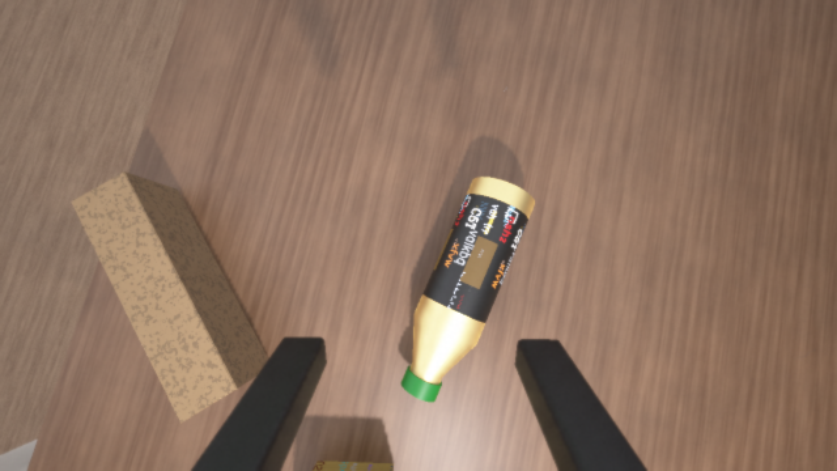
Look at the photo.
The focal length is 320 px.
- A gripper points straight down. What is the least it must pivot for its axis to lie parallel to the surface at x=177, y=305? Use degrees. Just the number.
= 90
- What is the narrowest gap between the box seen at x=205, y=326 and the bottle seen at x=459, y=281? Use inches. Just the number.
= 4
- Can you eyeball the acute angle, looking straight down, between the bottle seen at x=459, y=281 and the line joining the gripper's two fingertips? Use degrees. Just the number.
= 66
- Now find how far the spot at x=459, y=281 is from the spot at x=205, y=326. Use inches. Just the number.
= 7
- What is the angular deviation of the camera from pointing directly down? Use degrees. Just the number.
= 6
